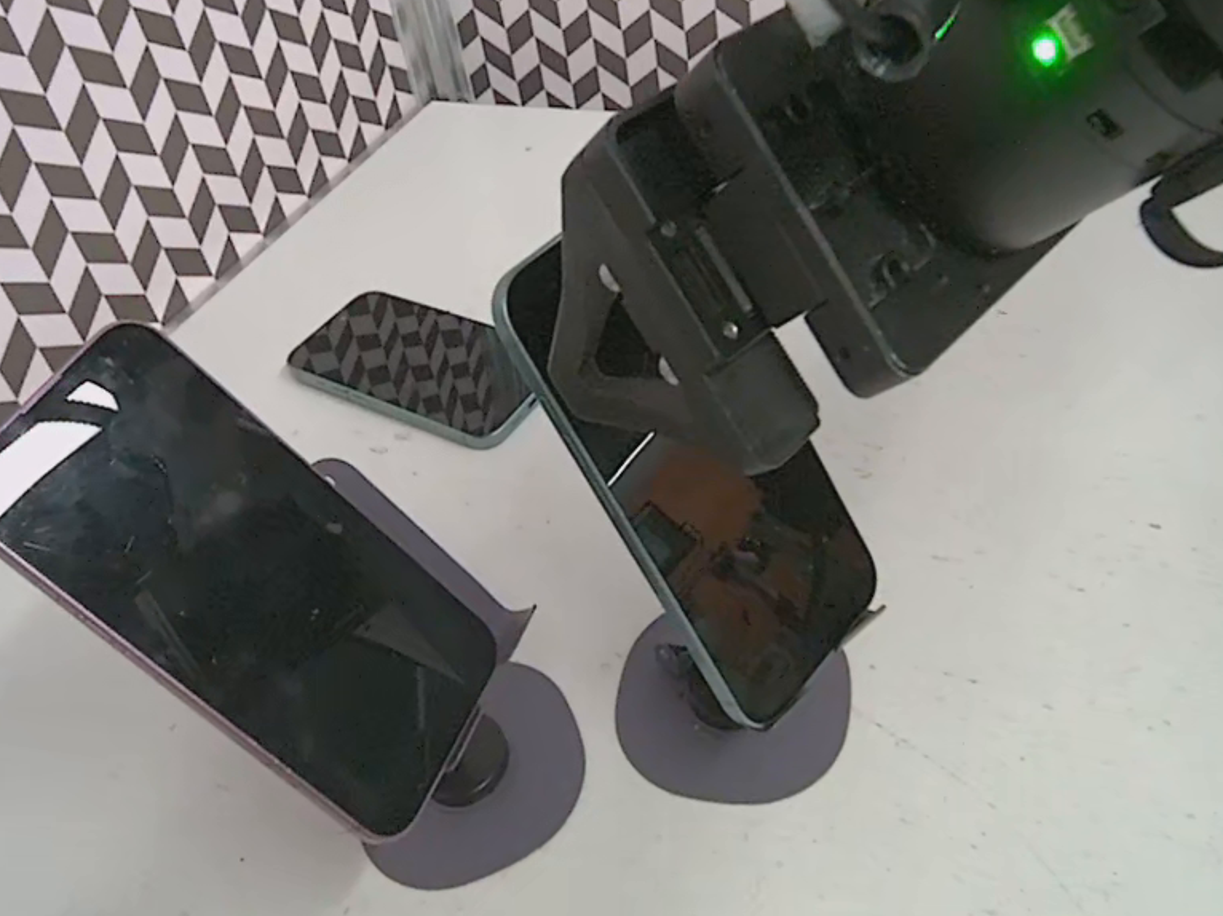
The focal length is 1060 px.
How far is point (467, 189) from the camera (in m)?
0.700
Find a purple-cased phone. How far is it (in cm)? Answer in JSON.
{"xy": [139, 498], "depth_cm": 29.0}
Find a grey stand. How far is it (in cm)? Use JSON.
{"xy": [693, 752], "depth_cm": 37.5}
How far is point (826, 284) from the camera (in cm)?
18.8
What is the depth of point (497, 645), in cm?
34.4
